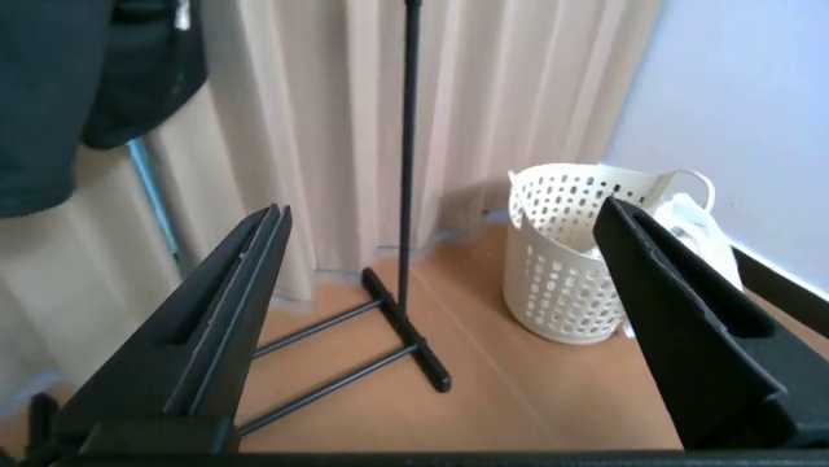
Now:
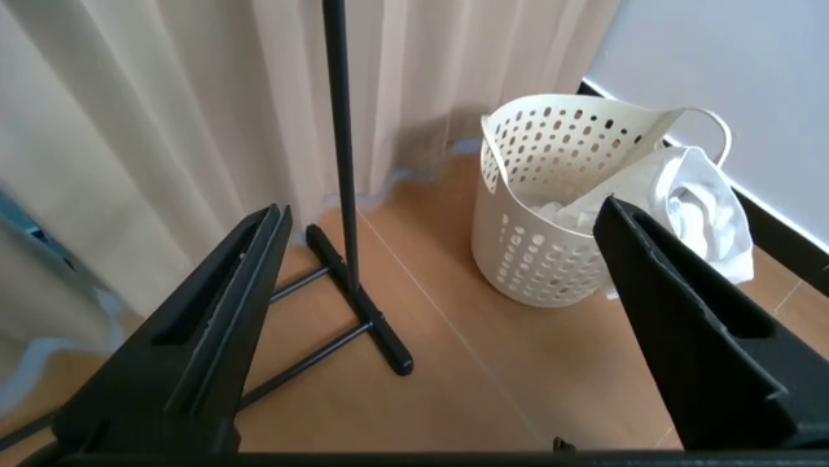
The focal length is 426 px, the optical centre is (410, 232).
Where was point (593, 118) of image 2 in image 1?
[603, 184]
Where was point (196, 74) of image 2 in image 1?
[301, 135]
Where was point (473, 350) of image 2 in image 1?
[504, 376]
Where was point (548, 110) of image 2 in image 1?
[565, 177]
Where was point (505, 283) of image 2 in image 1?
[533, 317]
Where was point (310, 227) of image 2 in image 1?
[365, 270]
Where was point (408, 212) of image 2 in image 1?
[448, 263]
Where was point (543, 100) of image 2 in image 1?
[560, 168]
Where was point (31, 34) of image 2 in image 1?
[215, 100]
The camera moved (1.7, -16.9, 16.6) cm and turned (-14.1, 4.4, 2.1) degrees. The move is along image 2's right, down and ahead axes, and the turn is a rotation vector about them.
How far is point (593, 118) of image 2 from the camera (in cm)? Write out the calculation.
Same point in image 1: (603, 184)
Lens distortion: small
With the camera's turn undone = (603, 184) rotated by (14.1, -4.4, -2.1) degrees = (571, 69)
Disparity in y = 69 − 118 = -49 px
Pixels from centre = 69 − 232 = -163 px
Depth = (focal length × move down − pixels from centre × move ahead) ÷ disparity = (426 × (-16.9) − (-163) × 16.6) ÷ (-49) = (-7199.4 − (-2705.8)) ÷ (-49) = -4493.6 ÷ (-49) = 91.7 cm
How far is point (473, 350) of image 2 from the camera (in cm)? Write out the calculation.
Same point in image 1: (504, 376)
Lens distortion: small
With the camera's turn undone = (504, 376) rotated by (14.1, -4.4, -2.1) degrees = (469, 262)
Disparity in y = 262 − 350 = -88 px
Pixels from centre = 262 − 232 = 30 px
Depth = (focal length × move down − pixels from centre × move ahead) ÷ disparity = (426 × (-16.9) − 30 × 16.6) ÷ (-88) = (-7199.4 − 498) ÷ (-88) = -7697.4 ÷ (-88) = 87.5 cm
